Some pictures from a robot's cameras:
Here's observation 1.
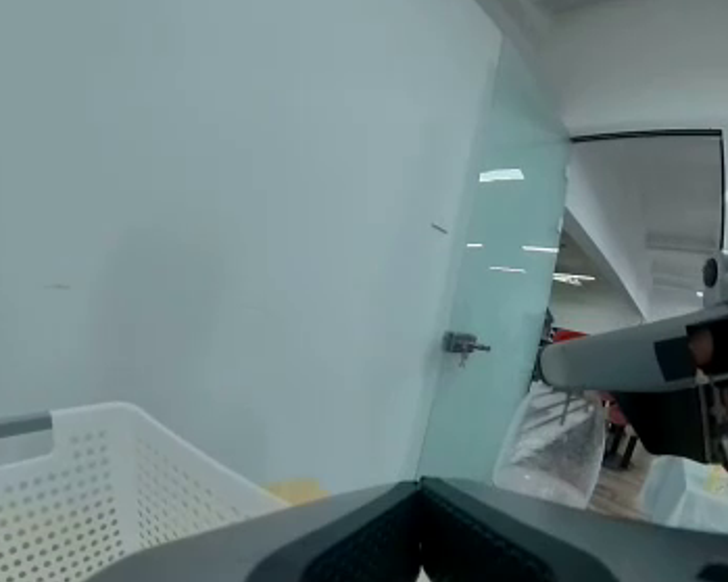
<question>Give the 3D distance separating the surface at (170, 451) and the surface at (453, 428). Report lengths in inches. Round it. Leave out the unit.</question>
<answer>45</answer>
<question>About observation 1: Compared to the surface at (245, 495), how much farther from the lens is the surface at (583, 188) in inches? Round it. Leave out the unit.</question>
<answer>78</answer>
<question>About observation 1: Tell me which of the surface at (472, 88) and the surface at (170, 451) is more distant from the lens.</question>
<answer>surface at (472, 88)</answer>
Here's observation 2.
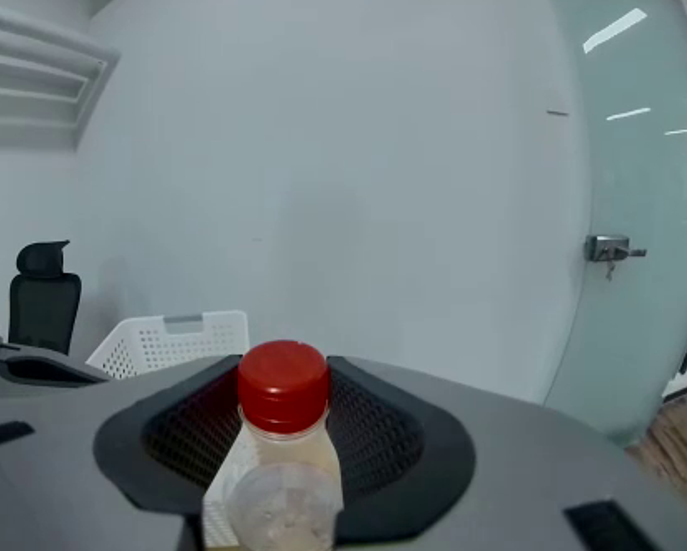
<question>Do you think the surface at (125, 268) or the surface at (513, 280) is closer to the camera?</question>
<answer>surface at (513, 280)</answer>
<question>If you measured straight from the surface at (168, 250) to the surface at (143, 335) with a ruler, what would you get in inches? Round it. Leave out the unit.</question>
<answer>27</answer>
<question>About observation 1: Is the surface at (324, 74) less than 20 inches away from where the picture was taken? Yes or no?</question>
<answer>no</answer>
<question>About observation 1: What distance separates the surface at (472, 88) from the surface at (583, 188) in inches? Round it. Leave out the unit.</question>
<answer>68</answer>
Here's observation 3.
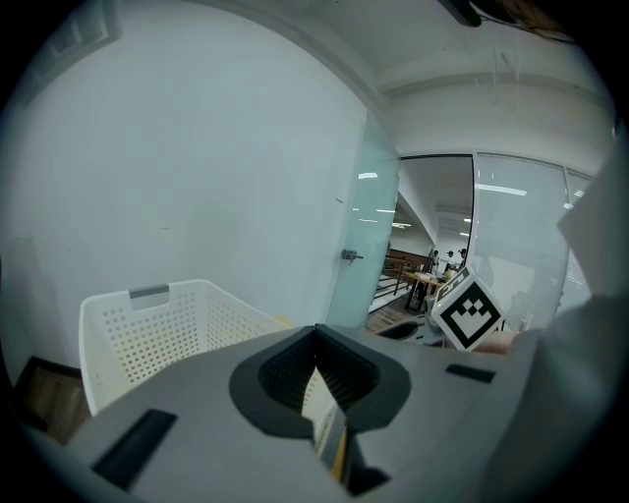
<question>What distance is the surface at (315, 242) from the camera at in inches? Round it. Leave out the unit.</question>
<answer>42</answer>
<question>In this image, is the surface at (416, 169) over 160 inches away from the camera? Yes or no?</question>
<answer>no</answer>
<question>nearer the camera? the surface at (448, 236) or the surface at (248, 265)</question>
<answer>surface at (248, 265)</answer>
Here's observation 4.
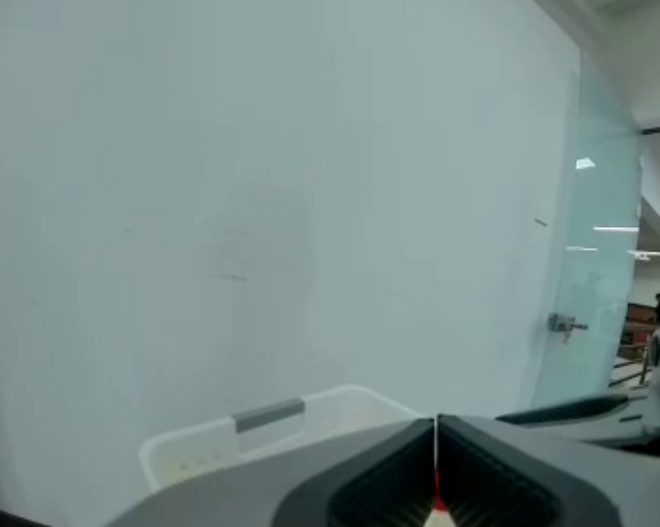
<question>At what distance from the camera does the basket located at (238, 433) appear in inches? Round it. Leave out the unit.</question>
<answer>10</answer>
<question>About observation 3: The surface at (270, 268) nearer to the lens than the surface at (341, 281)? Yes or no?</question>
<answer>yes</answer>
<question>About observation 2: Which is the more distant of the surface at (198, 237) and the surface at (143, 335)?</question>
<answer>surface at (198, 237)</answer>
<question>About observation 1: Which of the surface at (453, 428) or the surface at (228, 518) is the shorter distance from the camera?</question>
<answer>surface at (228, 518)</answer>
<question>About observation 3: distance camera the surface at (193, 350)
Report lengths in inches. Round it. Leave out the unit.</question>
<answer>11</answer>
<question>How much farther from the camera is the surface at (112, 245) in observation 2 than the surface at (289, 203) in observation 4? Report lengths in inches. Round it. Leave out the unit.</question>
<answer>10</answer>
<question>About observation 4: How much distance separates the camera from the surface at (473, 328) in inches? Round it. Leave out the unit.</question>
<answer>36</answer>
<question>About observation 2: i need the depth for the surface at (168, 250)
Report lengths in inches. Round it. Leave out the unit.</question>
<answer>37</answer>
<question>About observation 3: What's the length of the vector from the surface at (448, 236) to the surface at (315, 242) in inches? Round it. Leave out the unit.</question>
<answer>210</answer>
